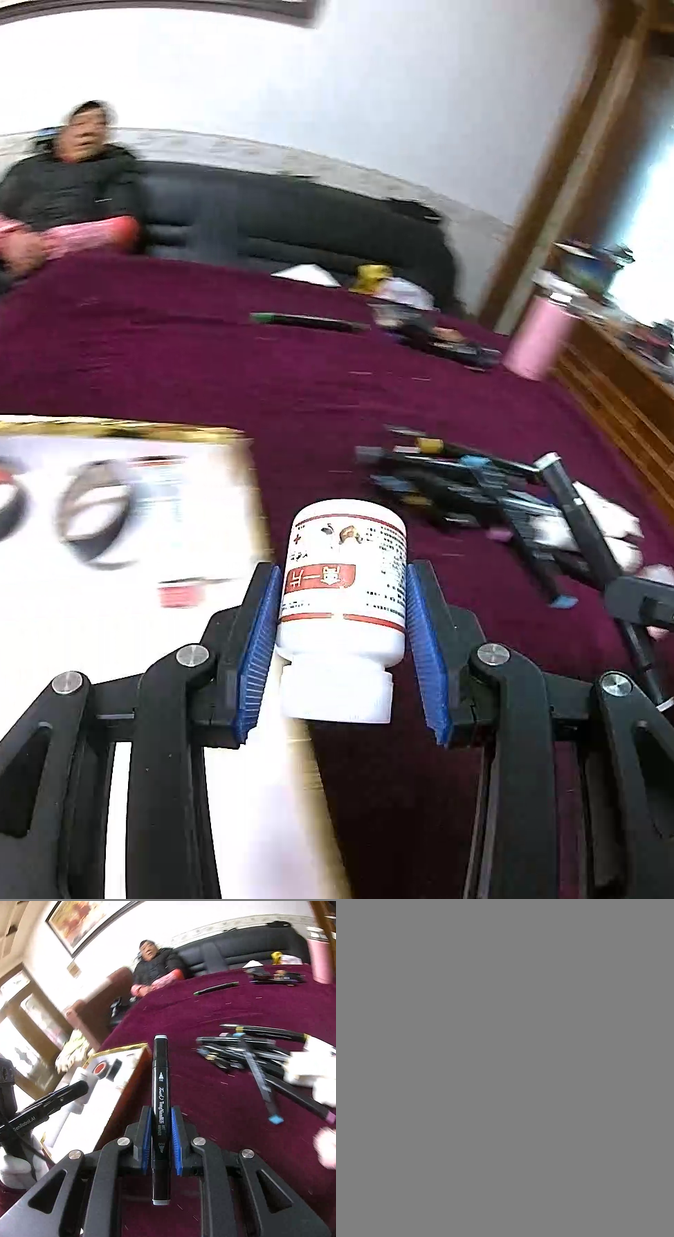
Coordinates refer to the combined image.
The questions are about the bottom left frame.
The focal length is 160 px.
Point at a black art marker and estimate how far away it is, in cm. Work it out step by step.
Pixel: (160, 1108)
Endpoints: (151, 1120), (171, 1120)
Size in the image = 171 − 151 = 20 px
Real size ≈ 1.3 cm
Distance = focal length × real size ÷ size in the image = 160 × 1.3 ÷ 20 = 10.4 cm
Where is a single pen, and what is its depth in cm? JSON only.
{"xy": [215, 988], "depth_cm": 41.7}
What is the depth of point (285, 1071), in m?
0.155
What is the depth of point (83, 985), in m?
2.058
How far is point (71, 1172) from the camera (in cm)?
5.1
